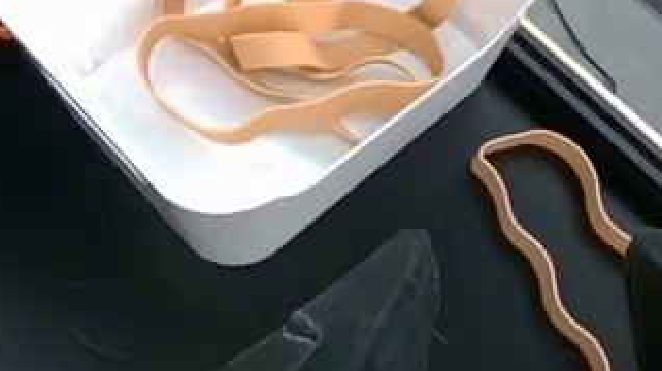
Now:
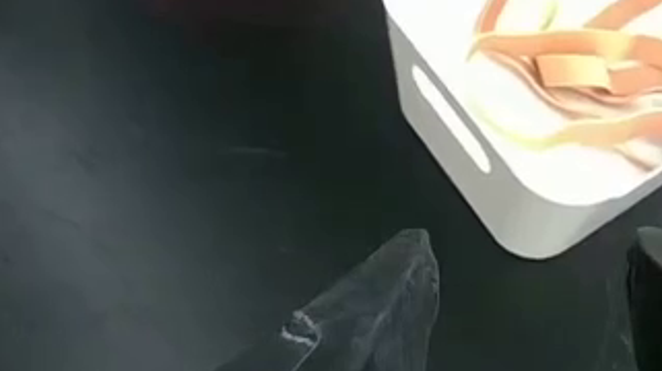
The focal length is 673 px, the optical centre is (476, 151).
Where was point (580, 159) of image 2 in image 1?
[289, 146]
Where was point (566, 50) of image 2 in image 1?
[261, 28]
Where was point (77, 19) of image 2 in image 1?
out of view
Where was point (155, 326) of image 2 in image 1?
out of view
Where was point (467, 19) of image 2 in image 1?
[135, 2]
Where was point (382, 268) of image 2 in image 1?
on the gripper
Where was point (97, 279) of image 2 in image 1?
out of view
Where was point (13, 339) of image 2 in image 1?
out of view
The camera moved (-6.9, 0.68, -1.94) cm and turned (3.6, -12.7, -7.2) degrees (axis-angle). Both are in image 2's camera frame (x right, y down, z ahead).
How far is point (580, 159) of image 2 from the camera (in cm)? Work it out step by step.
Same point in image 1: (289, 146)
Lens distortion: small
With the camera's turn undone = (289, 146) rotated by (-3.6, 12.7, 7.2) degrees = (442, 174)
Shift in x = 442 − 580 = -138 px
Pixels from centre = 442 − 476 = -34 px
Depth = (focal length × move right − pixels from centre × move ahead) / shift = (673 × (-6.9) − (-34) × (-1.94)) / (-138) = (-4643.7 − 65.96) / (-138) = -4709.66 / (-138) = 34.1 cm
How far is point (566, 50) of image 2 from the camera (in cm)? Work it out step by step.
Same point in image 1: (261, 28)
Lens distortion: small
With the camera's turn undone = (261, 28) rotated by (-3.6, 12.7, 7.2) degrees = (431, 60)
Shift in x = 431 − 566 = -135 px
Pixels from centre = 431 − 476 = -45 px
Depth = (focal length × move right − pixels from centre × move ahead) / shift = (673 × (-6.9) − (-45) × (-1.94)) / (-135) = (-4643.7 − 87.3) / (-135) = -4731 / (-135) = 35.0 cm
